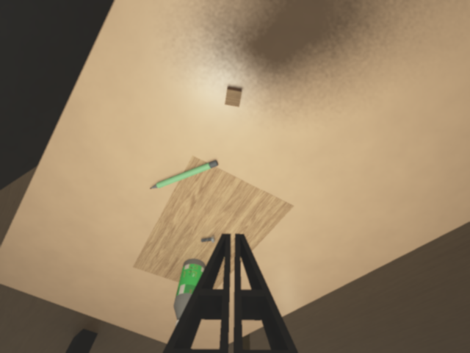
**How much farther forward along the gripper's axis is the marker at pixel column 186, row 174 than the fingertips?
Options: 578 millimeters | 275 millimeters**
275 millimeters

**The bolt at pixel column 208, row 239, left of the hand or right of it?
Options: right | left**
left

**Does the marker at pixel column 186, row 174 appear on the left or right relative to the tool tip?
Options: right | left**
left

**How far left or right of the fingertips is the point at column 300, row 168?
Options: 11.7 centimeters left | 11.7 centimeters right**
11.7 centimeters right

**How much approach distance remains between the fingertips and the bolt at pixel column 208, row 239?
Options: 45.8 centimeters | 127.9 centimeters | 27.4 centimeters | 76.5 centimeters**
27.4 centimeters

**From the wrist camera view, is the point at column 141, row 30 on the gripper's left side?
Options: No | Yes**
Yes

